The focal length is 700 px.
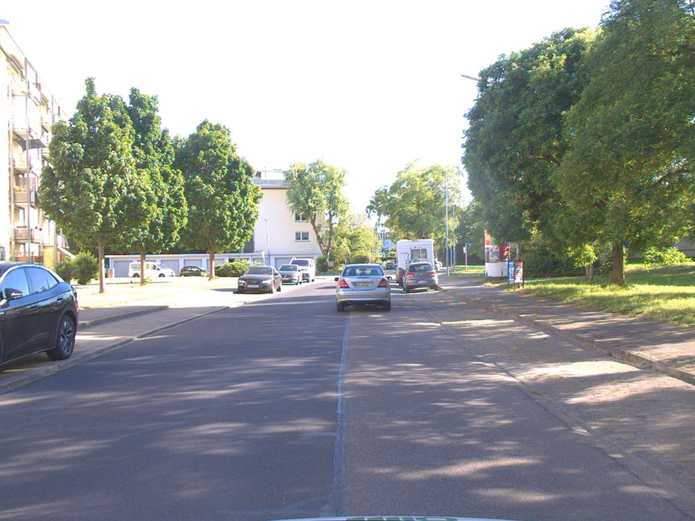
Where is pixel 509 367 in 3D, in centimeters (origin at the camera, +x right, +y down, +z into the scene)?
(241, 152, 1034)

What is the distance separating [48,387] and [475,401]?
5.72 metres

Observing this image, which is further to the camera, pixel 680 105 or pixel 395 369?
pixel 680 105

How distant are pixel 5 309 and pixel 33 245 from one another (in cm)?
5124

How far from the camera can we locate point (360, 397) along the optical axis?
8.08 m

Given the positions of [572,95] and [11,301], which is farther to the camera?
[572,95]

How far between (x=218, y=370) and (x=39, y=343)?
2901 millimetres

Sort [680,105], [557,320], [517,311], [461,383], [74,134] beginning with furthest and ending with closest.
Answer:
1. [74,134]
2. [517,311]
3. [557,320]
4. [680,105]
5. [461,383]

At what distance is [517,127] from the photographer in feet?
73.9

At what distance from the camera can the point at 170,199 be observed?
145ft

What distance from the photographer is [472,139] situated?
23.8 meters

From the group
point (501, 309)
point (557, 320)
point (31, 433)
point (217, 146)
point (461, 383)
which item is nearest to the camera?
point (31, 433)

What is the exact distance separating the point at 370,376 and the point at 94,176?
2428 cm

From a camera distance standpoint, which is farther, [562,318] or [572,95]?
[572,95]

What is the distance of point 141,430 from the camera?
6.64 meters

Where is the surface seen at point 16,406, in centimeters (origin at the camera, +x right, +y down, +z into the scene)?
(-392, 165, 842)

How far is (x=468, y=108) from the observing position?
24.4 meters

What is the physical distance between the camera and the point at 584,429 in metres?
6.54

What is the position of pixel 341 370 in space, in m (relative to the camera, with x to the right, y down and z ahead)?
(-0.09, 1.52, 10.10)

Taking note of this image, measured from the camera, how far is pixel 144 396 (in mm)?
8439

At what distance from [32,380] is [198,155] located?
138ft

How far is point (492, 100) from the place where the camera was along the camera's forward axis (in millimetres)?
23432

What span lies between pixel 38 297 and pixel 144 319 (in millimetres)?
10109
